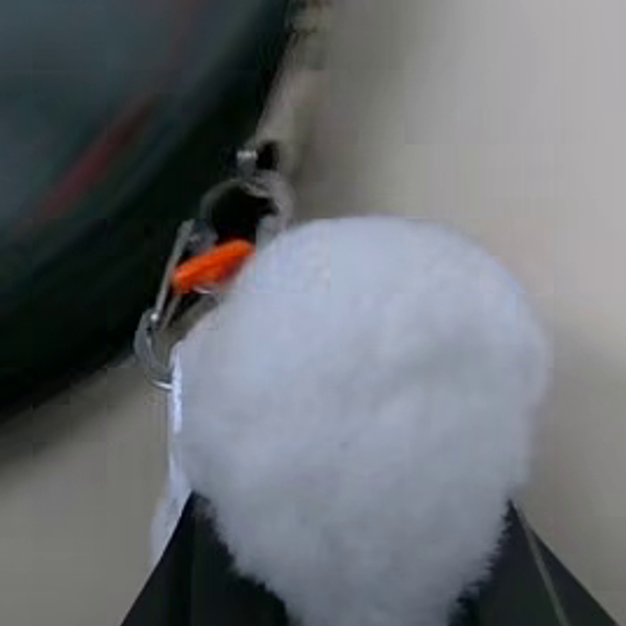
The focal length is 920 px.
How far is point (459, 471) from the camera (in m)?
0.066
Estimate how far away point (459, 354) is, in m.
0.068
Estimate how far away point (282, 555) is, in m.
0.066
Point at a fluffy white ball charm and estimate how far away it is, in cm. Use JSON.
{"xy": [361, 387], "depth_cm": 6.6}
